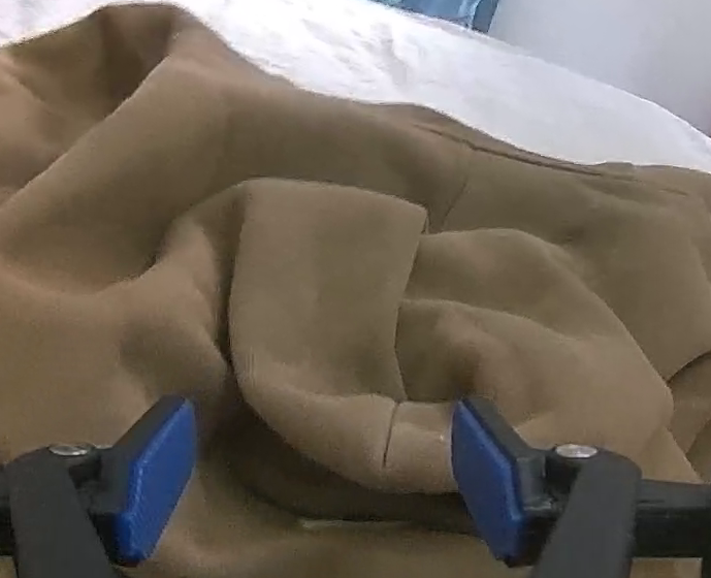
Which lies at a shorter distance from the camera: the surface at 93,168 or the surface at 27,424?
(A) the surface at 93,168 (B) the surface at 27,424
B
Quick one: depth of the surface at 14,394?
(A) 222 mm (B) 421 mm
A
I'd like to know which is nearer the camera: the surface at 78,280 or the surface at 471,45.
(A) the surface at 78,280 (B) the surface at 471,45
A
